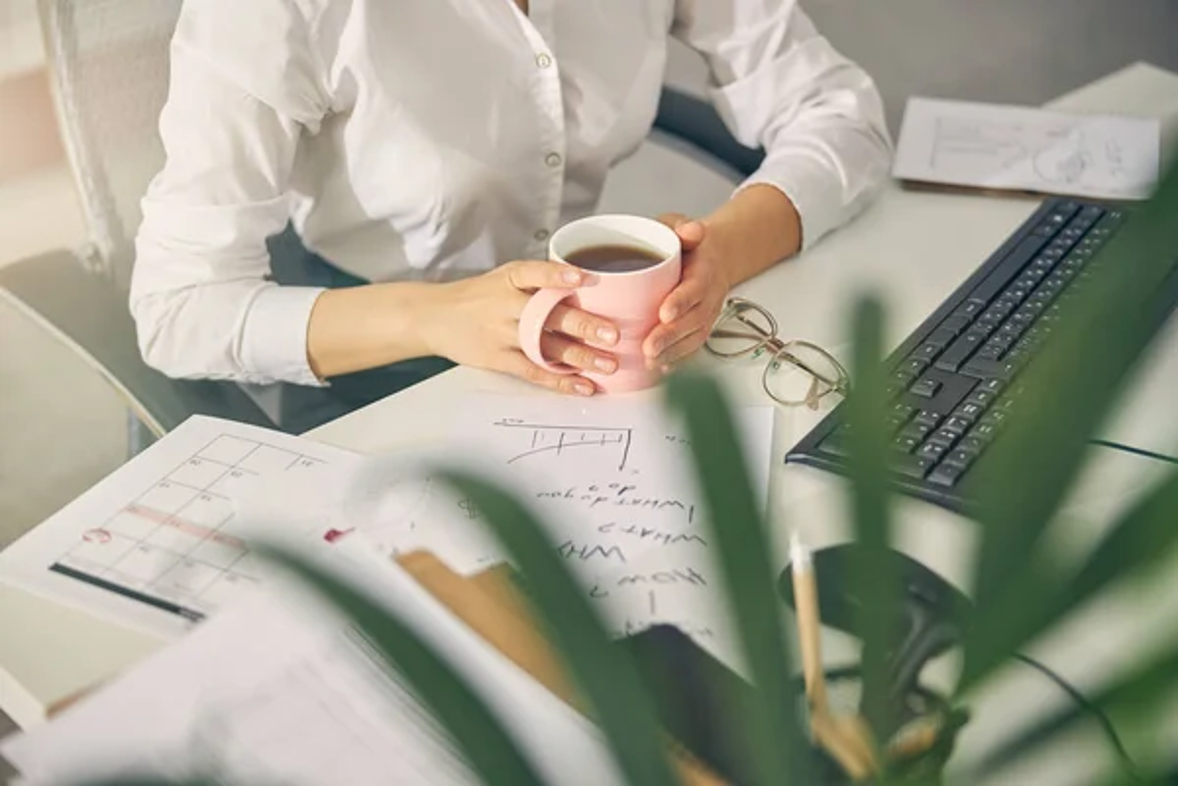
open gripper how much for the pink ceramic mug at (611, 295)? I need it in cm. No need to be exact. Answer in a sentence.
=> For the pink ceramic mug at (611, 295), the width is 11 cm.
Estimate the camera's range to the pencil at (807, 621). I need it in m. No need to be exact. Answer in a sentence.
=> The distance from the camera to the pencil at (807, 621) is 0.94 m.
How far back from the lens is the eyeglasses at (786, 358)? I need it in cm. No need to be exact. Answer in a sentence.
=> The camera is separated from the eyeglasses at (786, 358) by 132 cm.
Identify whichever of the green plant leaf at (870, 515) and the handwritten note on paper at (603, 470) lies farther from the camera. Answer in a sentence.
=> Of the two, the green plant leaf at (870, 515) and the handwritten note on paper at (603, 470), the farther is the handwritten note on paper.
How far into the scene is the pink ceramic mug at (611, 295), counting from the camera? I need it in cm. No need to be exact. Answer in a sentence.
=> The camera sees the pink ceramic mug at (611, 295) at a depth of 123 cm.
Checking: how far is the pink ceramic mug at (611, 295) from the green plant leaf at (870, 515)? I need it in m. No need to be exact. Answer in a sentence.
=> The distance from the pink ceramic mug at (611, 295) to the green plant leaf at (870, 515) is 0.52 m.
